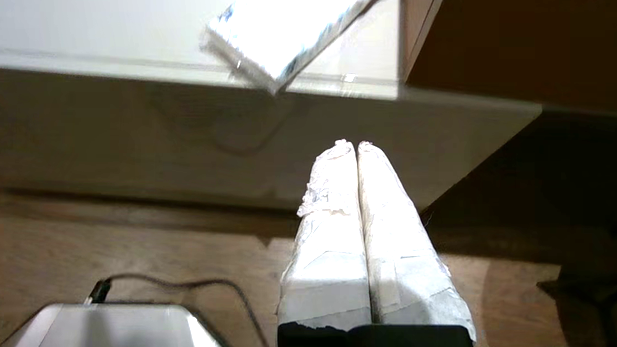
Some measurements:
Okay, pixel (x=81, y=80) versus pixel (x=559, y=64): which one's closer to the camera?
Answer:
Pixel (x=559, y=64).
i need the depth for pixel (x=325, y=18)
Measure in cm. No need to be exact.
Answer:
38 cm.
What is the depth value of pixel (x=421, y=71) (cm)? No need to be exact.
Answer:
36 cm.
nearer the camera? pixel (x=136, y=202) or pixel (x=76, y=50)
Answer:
Pixel (x=76, y=50).
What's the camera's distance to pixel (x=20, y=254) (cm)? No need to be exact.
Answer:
91 cm.
